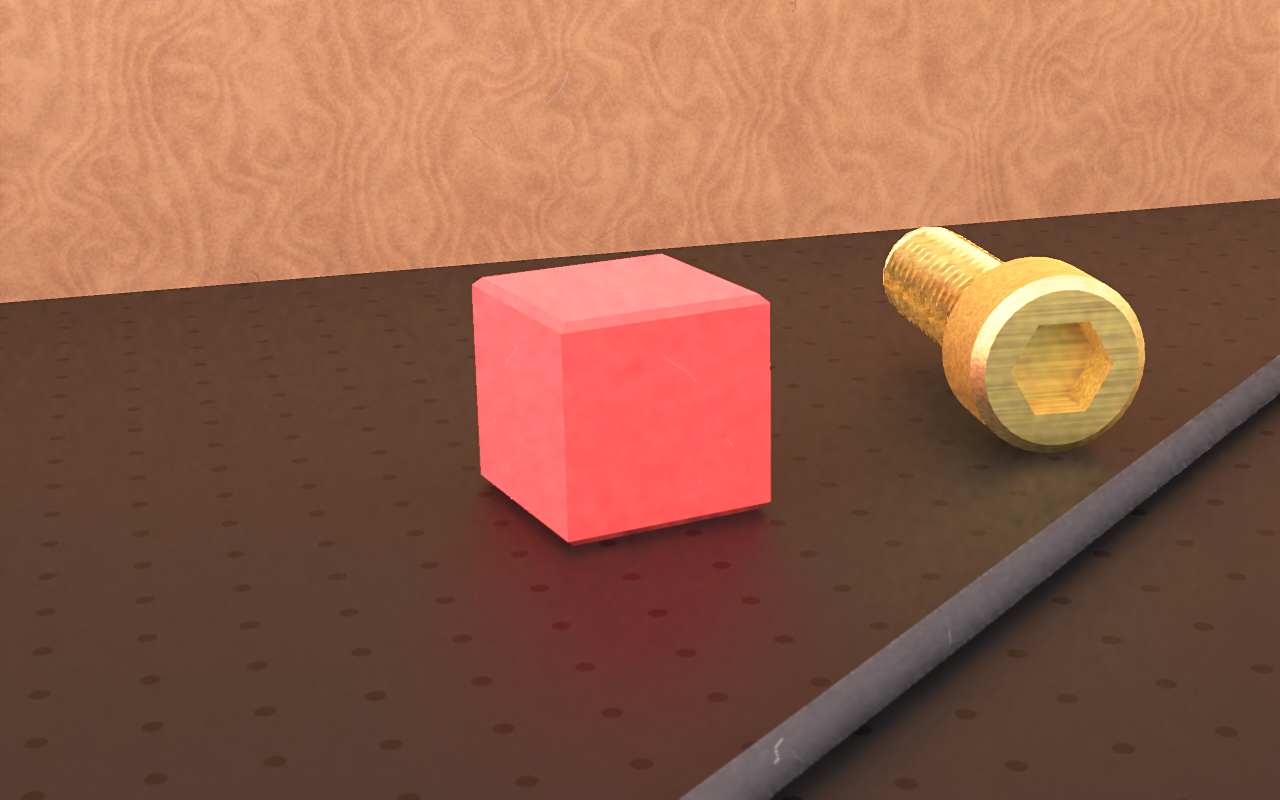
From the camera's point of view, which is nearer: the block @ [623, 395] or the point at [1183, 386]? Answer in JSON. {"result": "block @ [623, 395]"}
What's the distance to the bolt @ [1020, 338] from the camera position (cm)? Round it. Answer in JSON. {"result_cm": 31}
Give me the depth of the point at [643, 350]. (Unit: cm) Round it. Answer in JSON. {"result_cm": 28}
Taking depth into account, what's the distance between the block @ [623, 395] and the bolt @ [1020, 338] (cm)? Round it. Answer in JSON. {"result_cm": 7}
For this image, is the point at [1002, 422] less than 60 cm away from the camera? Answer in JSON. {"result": true}
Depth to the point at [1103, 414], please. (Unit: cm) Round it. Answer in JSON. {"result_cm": 31}
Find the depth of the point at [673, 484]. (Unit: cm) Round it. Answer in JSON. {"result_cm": 28}
